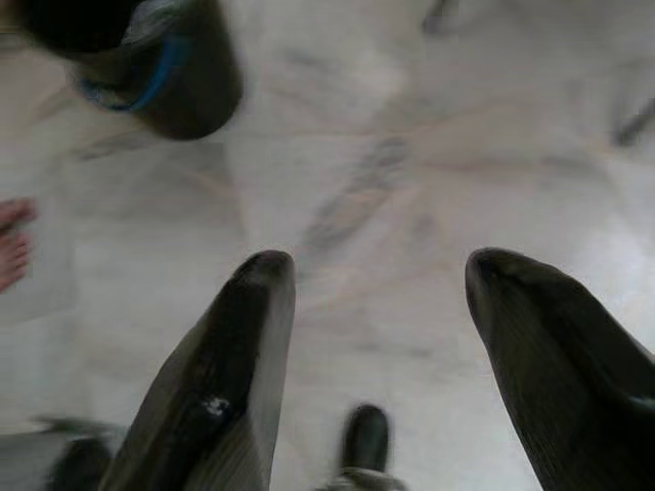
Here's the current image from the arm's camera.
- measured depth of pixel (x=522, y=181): 771 mm
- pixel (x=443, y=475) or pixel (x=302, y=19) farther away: pixel (x=302, y=19)
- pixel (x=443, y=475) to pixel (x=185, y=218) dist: 618 mm
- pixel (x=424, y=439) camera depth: 622 mm
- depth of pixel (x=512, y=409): 82 mm
